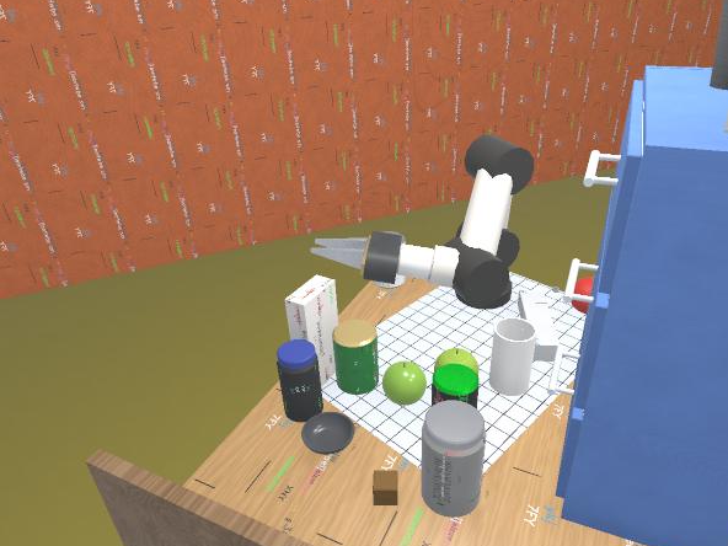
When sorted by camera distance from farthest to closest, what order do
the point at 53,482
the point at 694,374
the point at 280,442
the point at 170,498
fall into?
the point at 53,482 > the point at 280,442 > the point at 170,498 > the point at 694,374

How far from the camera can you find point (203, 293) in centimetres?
286.6

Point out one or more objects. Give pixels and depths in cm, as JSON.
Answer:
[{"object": "jar", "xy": [299, 380], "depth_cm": 80.6}, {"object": "bowl", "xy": [327, 433], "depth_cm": 82.9}, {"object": "can", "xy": [356, 357], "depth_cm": 85.9}]

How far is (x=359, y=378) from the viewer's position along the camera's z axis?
881mm

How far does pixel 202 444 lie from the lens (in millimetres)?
1953

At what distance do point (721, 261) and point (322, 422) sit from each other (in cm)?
58.8

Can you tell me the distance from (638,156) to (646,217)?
0.174 ft

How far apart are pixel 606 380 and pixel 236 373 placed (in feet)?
6.326

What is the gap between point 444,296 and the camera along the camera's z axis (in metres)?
1.155

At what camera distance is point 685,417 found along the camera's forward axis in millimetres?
545

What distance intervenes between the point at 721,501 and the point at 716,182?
1.205 ft

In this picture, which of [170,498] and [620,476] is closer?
[170,498]

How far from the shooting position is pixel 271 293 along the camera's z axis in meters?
2.835

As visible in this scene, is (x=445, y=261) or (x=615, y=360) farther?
(x=445, y=261)

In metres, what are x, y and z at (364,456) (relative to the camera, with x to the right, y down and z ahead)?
(0.001, 0.273, 0.791)

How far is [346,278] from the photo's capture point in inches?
115.40

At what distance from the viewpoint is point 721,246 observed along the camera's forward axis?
45.4cm

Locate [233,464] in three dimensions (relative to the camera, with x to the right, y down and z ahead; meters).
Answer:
(-0.194, 0.283, 0.792)
